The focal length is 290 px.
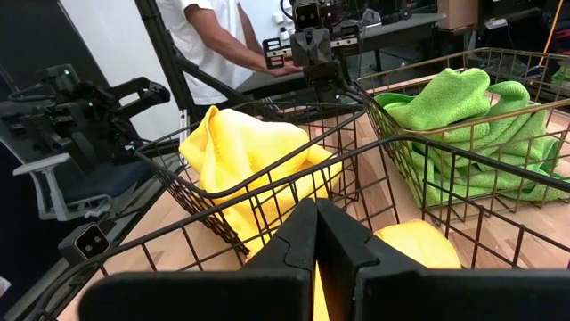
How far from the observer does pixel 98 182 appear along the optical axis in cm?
186.8

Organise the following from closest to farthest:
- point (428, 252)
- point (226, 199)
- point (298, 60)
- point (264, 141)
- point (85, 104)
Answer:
point (428, 252) < point (226, 199) < point (264, 141) < point (298, 60) < point (85, 104)

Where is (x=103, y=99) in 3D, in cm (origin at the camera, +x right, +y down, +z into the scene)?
(-45.8, -15.2, 70.7)

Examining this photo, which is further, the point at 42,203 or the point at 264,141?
the point at 42,203

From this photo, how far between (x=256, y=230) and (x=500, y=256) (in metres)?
0.234

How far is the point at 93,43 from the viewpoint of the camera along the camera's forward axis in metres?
2.567

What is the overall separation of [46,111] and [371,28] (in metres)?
1.076

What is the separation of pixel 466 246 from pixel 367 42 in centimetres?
93.8

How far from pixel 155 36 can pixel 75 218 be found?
1.637m

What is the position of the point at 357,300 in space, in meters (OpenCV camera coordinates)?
(0.014, 0.029, 0.060)

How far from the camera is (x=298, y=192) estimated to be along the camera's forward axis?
0.342 metres

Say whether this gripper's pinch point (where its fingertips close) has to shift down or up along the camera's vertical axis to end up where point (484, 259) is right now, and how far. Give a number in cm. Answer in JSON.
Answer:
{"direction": "down", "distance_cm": 7.2}

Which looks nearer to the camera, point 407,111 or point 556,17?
point 407,111

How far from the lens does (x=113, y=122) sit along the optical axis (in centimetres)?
75.2

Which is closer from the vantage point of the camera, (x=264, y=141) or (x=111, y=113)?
(x=264, y=141)

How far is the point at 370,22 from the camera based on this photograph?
1204 millimetres

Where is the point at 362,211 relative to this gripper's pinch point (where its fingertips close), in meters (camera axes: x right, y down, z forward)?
(0.083, 0.046, 0.263)

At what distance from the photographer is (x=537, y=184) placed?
311 millimetres

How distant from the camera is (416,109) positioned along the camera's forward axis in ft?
1.183

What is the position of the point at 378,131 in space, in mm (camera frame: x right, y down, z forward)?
(143, -48, 467)

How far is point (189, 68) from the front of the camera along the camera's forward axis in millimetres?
709

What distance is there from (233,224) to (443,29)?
283.3 cm

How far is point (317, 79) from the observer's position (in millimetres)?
702

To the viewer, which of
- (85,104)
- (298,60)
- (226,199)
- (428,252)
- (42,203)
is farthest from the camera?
(42,203)

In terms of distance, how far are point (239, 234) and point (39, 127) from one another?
0.538 metres

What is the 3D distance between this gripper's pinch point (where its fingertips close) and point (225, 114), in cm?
24.6

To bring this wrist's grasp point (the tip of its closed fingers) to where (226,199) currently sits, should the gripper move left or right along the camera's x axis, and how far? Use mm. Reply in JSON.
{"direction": "left", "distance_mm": 73}
